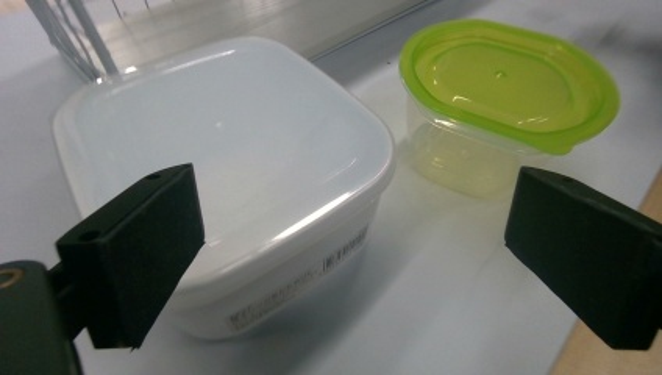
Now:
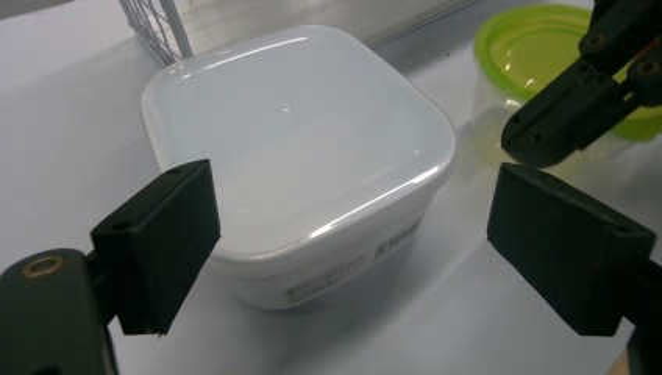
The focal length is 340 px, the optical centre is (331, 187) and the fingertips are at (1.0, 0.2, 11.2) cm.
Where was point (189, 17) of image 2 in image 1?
[120, 34]
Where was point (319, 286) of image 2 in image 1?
[265, 309]
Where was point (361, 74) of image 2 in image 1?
[296, 85]
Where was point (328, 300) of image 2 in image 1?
[275, 323]
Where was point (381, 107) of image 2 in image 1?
[318, 117]
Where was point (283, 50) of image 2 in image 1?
[214, 64]
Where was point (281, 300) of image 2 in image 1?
[226, 328]
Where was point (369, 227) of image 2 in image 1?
[316, 236]
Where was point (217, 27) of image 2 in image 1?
[151, 43]
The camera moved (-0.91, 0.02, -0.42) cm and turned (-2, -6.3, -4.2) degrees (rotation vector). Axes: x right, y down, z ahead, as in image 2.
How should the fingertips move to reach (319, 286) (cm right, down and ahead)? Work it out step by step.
Same point in image 1: (265, 309)
Lens distortion: small
Corrected for the turn = (265, 309) rotated by (2, 6.3, 4.2) degrees = (296, 290)
Shift in x = 296 - 319 = -23 px
Pixels from centre = 296 - 331 = -35 px
Depth = (focal length * move right - pixels from centre * move ahead) / shift = (340 * (-0.91) - (-35) * (-0.42)) / (-23) = (-309.4 - 14.7) / (-23) = -324.1 / (-23) = 14.1 cm
Right of the camera = (x - centre x) * depth / focal length = (319 - 331) * 14.1 / 340 = -0.5 cm
Down from the camera = (y - centre y) * depth / focal length = (286 - 187) * 14.1 / 340 = 4.1 cm
Offset = (right, down, depth) - fingertips = (-0.5, 4.1, 14.1) - (1.0, 0.2, 11.2) = (-1.5, 3.9, 2.9) cm
Between the fingers? no
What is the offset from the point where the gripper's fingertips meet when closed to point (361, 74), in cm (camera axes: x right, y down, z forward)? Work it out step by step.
Same point in image 1: (296, 85)
Lens distortion: small
Corrected for the turn = (296, 85) rotated by (2, 6.3, 4.2) degrees = (341, 71)
Shift in x = 341 - 361 = -20 px
Pixels from centre = 341 - 331 = 10 px
Depth = (focal length * move right - pixels from centre * move ahead) / shift = (340 * (-0.91) - 10 * (-0.42)) / (-20) = (-309.4 - (-4.2)) / (-20) = -305.2 / (-20) = 15.3 cm
Right of the camera = (x - centre x) * depth / focal length = (361 - 331) * 15.3 / 340 = 1.4 cm
Down from the camera = (y - centre y) * depth / focal length = (74 - 187) * 15.3 / 340 = -5.1 cm
Offset = (right, down, depth) - fingertips = (1.4, -5.1, 15.3) - (1.0, 0.2, 11.2) = (0.4, -5.3, 4.1) cm
Between the fingers? no
